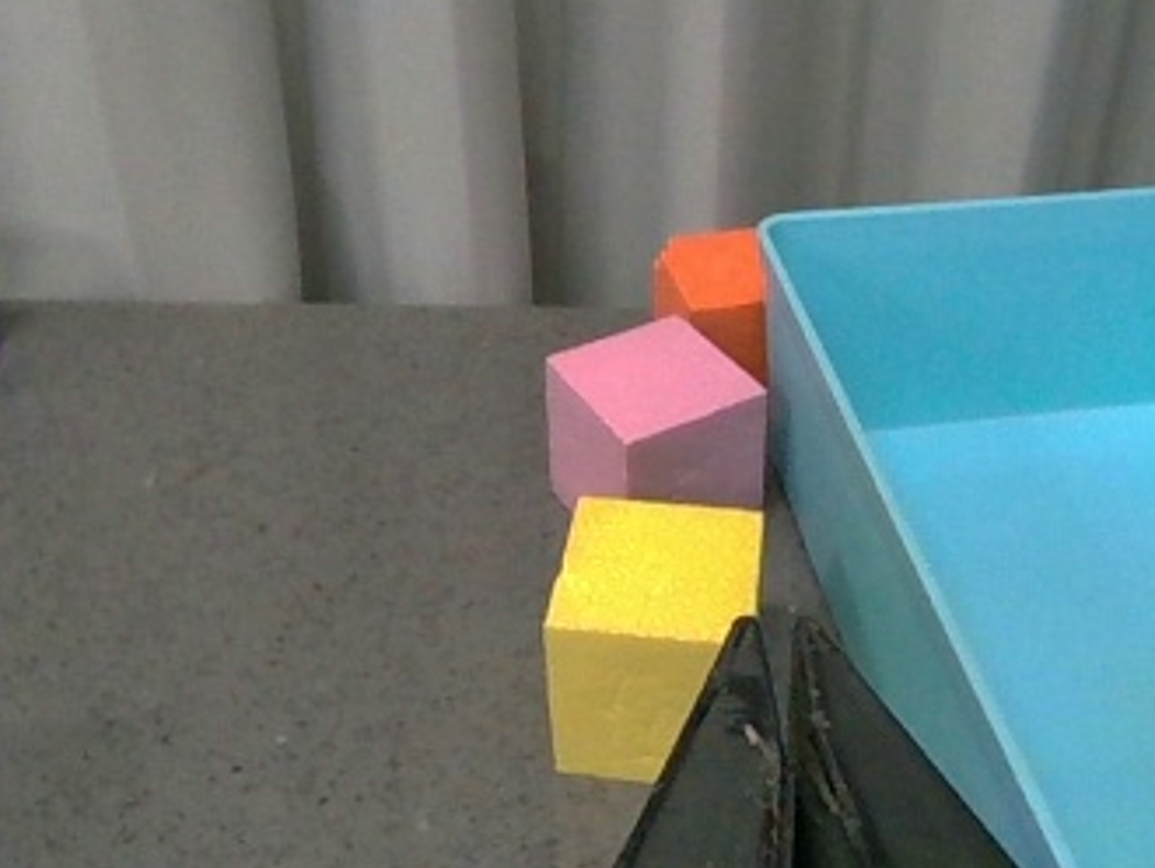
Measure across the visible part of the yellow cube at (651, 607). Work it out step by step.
Physical size: about 8.4 cm
Edge pixels: (634, 782), (662, 504)
Size in the image = sqrt((662 - 634)^2 + (782 - 504)^2) = 279 px
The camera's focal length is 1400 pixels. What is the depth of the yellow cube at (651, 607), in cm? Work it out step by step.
Distance = focal length * physical size / size in the image = 1400 * 8.4 / 279 = 42.2 cm
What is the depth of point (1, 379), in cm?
61.5
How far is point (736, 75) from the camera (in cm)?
62.7
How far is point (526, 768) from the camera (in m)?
0.428
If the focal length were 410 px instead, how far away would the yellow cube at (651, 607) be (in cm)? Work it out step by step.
Distance = focal length * physical size / size in the image = 410 * 8.4 / 279 = 12.3 cm
